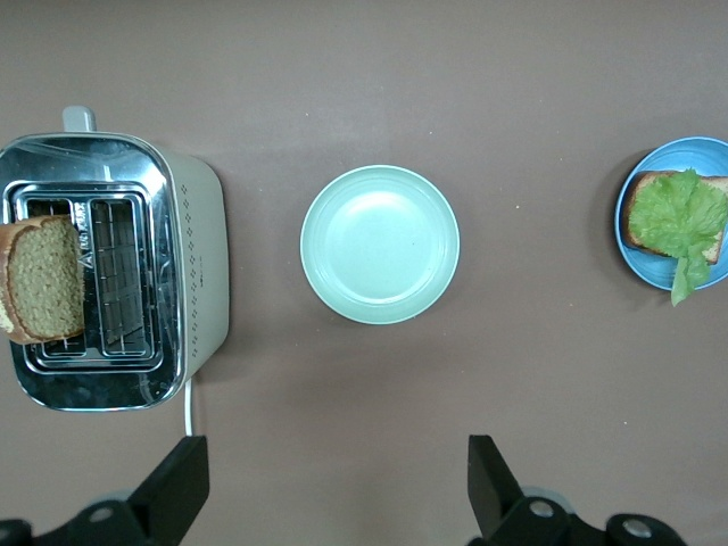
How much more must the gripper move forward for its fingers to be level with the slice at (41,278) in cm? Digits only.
20.0
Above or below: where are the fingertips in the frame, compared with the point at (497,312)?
below
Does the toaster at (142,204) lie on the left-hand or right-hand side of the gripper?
left
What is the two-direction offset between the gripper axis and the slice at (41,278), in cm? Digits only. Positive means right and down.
[-25.9, -4.5]
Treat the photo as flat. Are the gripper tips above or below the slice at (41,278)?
below
